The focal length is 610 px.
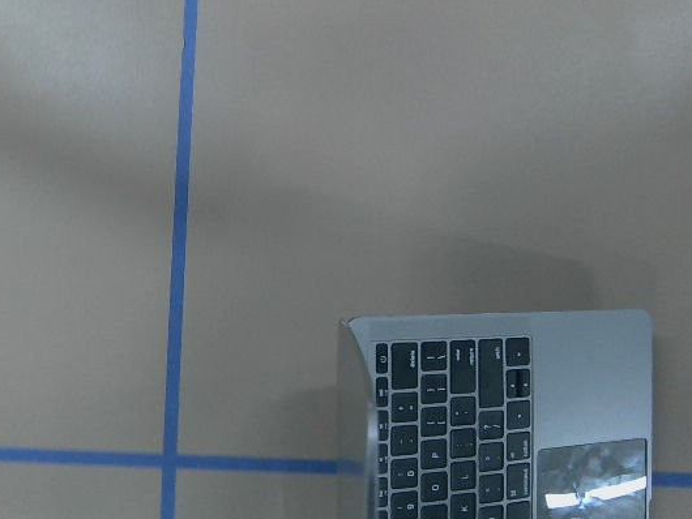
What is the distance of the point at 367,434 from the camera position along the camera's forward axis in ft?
0.688

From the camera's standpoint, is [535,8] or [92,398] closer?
[92,398]

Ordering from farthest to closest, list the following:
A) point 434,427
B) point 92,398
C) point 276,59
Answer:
1. point 276,59
2. point 92,398
3. point 434,427

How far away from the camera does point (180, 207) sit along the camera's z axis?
17.42 inches

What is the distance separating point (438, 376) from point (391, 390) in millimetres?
30

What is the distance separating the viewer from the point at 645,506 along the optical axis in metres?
0.392

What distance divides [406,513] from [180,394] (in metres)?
0.179

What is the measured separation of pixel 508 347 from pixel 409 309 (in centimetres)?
8.8

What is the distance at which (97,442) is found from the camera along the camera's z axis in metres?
0.423

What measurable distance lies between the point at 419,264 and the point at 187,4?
0.265 meters

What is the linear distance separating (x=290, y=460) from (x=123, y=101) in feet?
0.960

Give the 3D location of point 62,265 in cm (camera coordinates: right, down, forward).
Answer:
(-20.9, 0.4, 43.8)

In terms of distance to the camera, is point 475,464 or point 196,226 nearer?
point 475,464

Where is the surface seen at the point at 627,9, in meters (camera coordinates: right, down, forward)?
(0.209, -0.186, 0.461)

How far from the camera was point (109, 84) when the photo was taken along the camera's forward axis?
0.454 meters

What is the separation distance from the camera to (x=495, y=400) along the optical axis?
1.189ft

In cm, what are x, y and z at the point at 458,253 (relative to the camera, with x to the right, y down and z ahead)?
(8.1, -0.4, 44.0)

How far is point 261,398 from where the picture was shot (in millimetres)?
427

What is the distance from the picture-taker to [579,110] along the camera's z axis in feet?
1.482

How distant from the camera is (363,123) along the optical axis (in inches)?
17.63

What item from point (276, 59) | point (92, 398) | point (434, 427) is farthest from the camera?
point (276, 59)

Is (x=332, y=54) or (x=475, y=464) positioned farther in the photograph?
(x=332, y=54)

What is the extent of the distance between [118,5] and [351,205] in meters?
0.237
